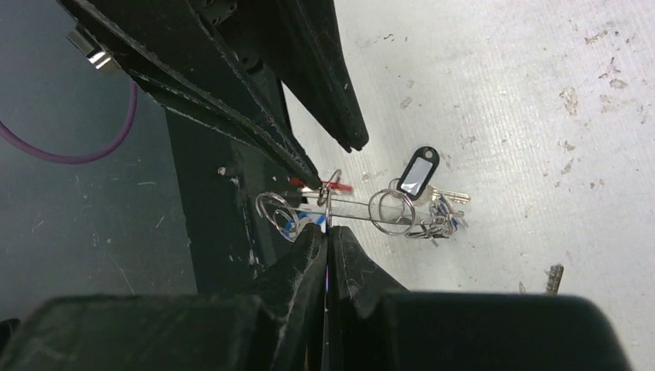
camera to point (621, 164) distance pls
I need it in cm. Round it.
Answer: Approximately 26 cm.
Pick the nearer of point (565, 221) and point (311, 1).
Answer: Point (311, 1).
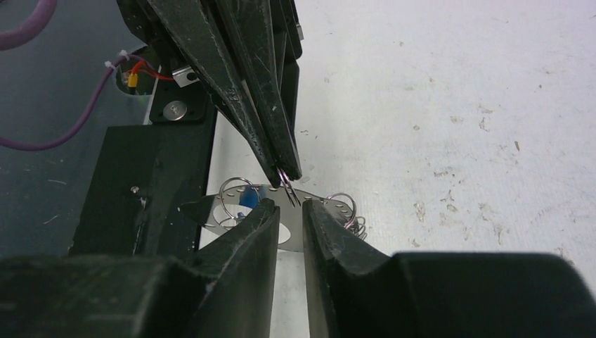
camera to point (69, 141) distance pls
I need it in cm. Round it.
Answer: Approximately 38 cm.
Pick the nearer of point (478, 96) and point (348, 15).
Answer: Point (478, 96).
